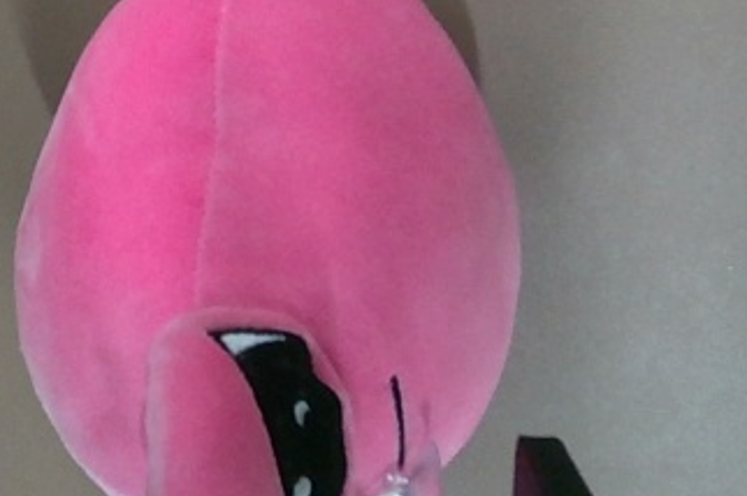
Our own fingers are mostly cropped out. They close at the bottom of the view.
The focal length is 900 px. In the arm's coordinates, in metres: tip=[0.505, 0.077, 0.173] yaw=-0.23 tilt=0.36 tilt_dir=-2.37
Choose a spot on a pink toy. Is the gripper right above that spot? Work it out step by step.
Pink toy: pixel (265, 304)
Going straight down, the gripper lands at: (249, 490)
Gap right in the image ~ -0.004 m
Gap up in the image ~ 0.022 m
Image right, in the arm's axes = (cos(yaw), sin(yaw)) = (cos(-0.23), sin(-0.23)) = (0.974, -0.228)
Image up, in the arm's axes = (-sin(yaw), cos(yaw)) = (0.228, 0.974)
Move = gap right * image right + gap up * image up = -0.004 * (0.974, -0.228) + 0.022 * (0.228, 0.974) = (0.001, 0.022) m
Target = tip + move = (0.505, 0.077) + (0.001, 0.022) = (0.506, 0.099) m
Distance to move = sqrt(0.001**2 + 0.022**2) = 0.022 m
Lined up (within 0.02 m)? 0.022 >= 0.02, so no
